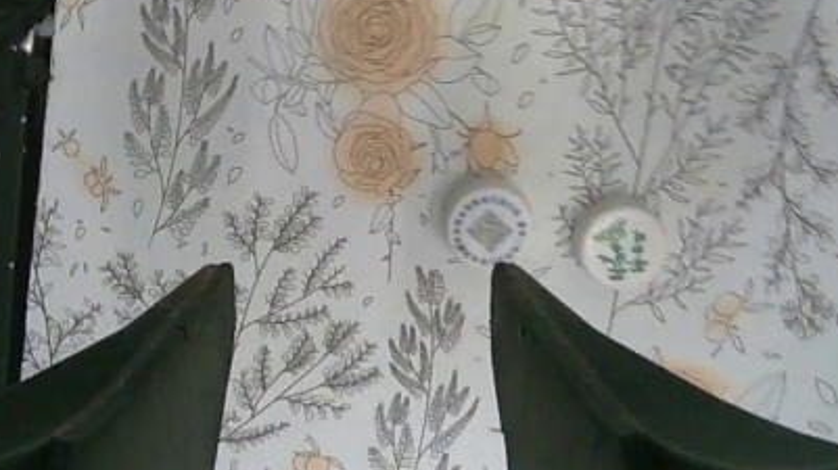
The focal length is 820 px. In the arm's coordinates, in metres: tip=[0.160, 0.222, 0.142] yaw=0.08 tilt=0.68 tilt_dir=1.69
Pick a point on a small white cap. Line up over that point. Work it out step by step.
Small white cap: at (621, 243)
Where the gripper would land: (378, 160)
Error right in the image ~ 0.080 m
Error up in the image ~ -0.024 m
Image right, in the arm's axes = (cos(yaw), sin(yaw)) = (cos(0.08), sin(0.08)) = (0.997, 0.080)
Image up, in the arm's axes = (-sin(yaw), cos(yaw)) = (-0.080, 0.997)
Move = error right * image right + error up * image up = 0.080 * (0.997, 0.080) + (-0.024) * (-0.080, 0.997) = (0.082, -0.018) m
Target = tip + move = (0.160, 0.222) + (0.082, -0.018) = (0.242, 0.204) m
Distance to move = sqrt(0.082**2 + (-0.018)**2) = 0.084 m
Lined up before moving (within 0.02 m)? 0.084 >= 0.02, so no
